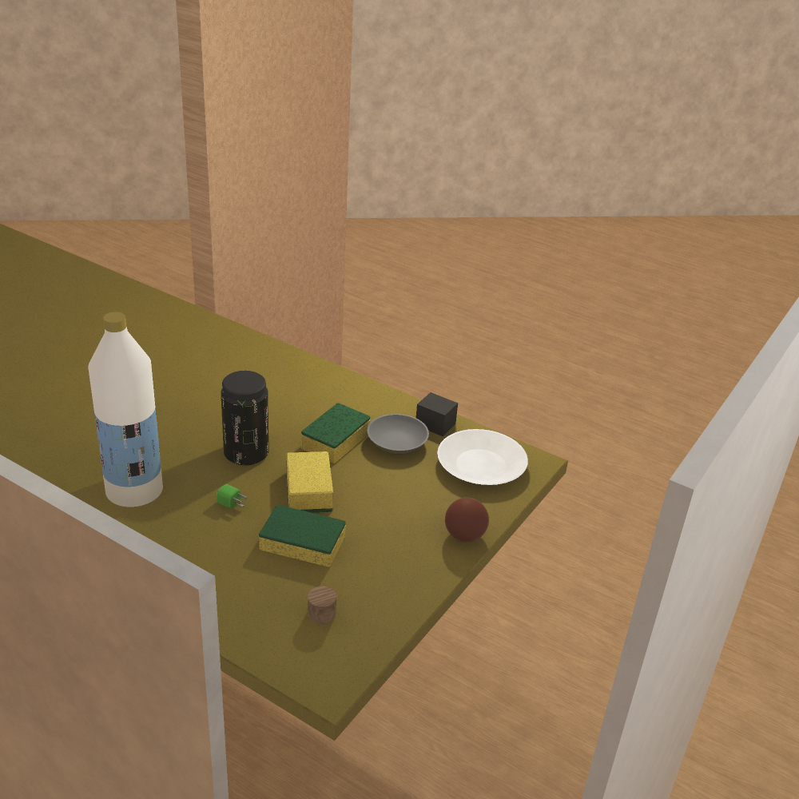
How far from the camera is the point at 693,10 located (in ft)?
13.179

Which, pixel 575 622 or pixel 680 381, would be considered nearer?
pixel 575 622

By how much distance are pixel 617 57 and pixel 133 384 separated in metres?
3.262

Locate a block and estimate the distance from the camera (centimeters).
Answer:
(437, 413), 171.2 centimeters

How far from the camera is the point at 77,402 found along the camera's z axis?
5.739 feet

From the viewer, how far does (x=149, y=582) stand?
0.863 meters

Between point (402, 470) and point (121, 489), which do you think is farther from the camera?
point (402, 470)

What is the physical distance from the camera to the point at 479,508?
1.482 metres

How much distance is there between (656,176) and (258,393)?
331.2 centimetres

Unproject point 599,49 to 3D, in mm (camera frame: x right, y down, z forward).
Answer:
(816, -1425, 4051)

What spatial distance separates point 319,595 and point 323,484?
0.229 meters

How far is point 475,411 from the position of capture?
3154 millimetres

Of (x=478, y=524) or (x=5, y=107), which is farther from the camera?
(x=5, y=107)

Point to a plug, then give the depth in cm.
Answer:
[229, 496], 152.6 cm

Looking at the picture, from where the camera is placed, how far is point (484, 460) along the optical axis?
5.495ft

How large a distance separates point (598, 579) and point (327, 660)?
140.1cm

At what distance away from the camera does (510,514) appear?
1570 millimetres

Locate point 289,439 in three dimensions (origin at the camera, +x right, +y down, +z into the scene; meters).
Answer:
(-0.188, 0.069, 1.696)

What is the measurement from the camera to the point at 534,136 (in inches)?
166.18
